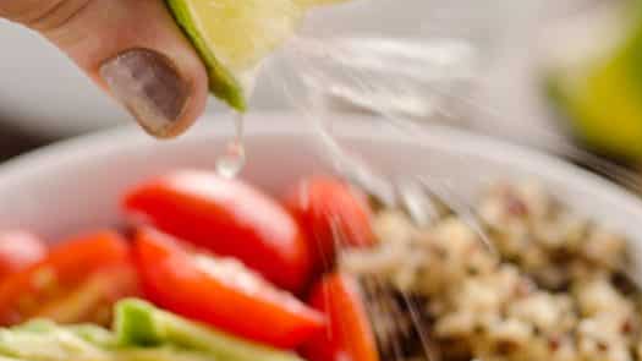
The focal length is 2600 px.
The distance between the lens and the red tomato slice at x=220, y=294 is 17.6 inches.
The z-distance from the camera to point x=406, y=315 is 18.7 inches.
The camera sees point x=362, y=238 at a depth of 19.3 inches.
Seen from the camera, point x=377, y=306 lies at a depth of 18.6 inches.
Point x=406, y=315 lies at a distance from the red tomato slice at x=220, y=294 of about 1.6 inches.
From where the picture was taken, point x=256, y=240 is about 18.6 inches away.
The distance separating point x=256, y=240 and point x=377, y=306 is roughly 1.0 inches.
